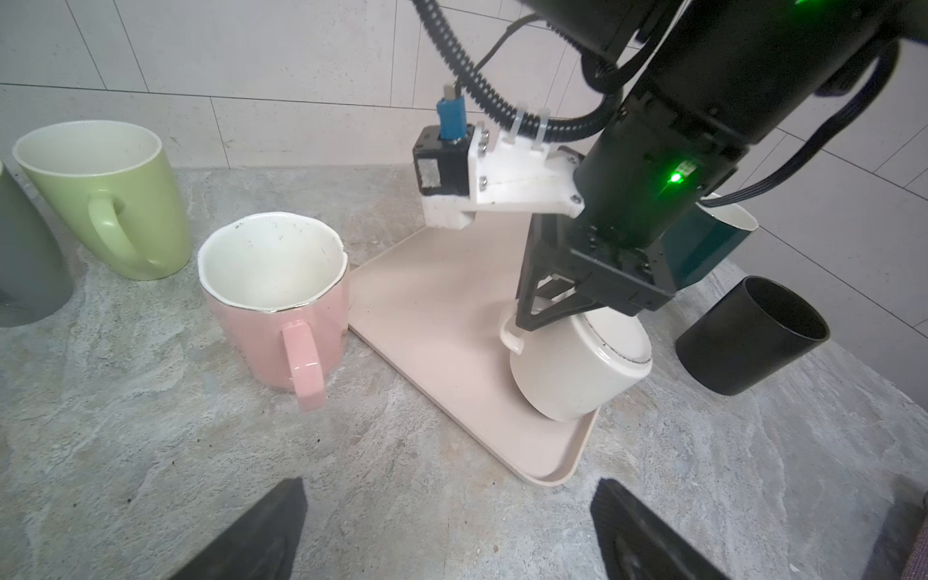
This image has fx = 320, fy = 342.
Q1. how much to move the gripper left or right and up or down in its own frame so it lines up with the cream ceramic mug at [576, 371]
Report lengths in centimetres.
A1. right 8.9 cm and down 5.6 cm

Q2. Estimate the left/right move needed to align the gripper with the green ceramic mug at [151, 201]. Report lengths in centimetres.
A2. left 23.6 cm

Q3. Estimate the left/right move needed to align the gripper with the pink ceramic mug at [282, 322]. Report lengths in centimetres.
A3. left 9.5 cm

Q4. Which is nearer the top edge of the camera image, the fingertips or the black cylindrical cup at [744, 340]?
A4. the black cylindrical cup at [744, 340]

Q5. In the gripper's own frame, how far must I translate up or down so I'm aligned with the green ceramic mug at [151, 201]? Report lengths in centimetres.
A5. up 4.1 cm

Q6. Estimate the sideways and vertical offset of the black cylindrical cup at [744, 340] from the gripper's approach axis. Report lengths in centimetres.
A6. right 29.3 cm and down 8.8 cm

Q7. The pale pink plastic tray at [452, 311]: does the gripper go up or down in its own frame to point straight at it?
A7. down

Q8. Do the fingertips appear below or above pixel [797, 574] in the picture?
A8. above

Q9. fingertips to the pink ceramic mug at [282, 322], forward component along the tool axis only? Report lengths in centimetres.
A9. 9.7 cm

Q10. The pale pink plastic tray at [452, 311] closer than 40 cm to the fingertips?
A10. yes

